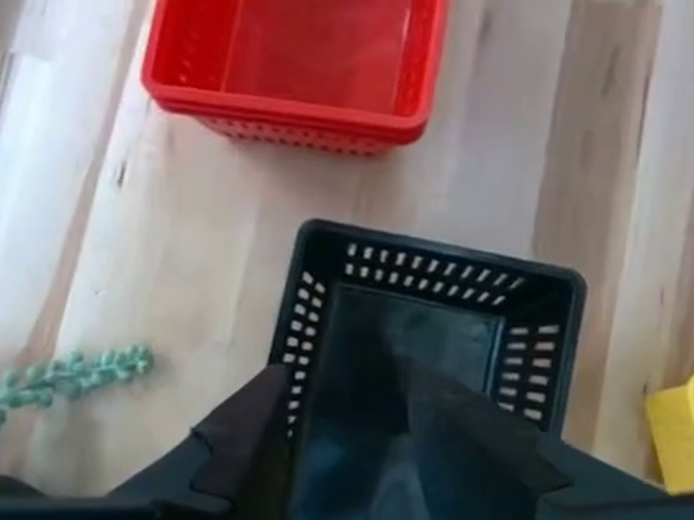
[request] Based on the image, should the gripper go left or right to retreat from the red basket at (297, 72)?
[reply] right
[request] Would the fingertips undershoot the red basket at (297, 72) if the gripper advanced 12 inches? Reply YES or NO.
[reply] NO
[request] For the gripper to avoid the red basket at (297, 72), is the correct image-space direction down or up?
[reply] down
